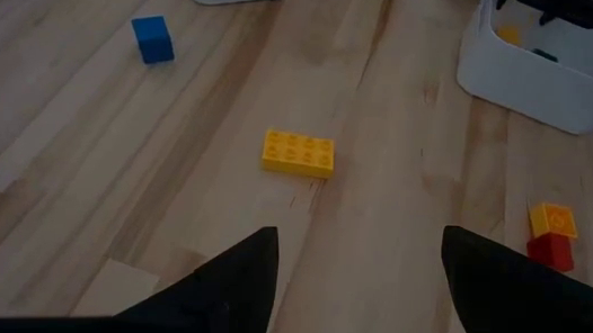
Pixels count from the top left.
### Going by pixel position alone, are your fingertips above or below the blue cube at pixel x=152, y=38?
The fingertips appear below the blue cube at pixel x=152, y=38 in the picture.

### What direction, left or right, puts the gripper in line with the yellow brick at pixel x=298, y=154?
Left.

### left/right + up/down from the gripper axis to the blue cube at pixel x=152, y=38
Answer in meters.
The gripper should go 0.180 m to the left and 0.067 m up.

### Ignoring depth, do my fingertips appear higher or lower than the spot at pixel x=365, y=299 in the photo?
The fingertips are higher in the photo.

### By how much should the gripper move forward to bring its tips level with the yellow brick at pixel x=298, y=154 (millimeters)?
220 mm forward.

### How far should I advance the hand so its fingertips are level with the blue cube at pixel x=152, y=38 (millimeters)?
About 271 mm, forward only.

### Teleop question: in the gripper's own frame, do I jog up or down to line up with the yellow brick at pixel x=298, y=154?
You'd move down.

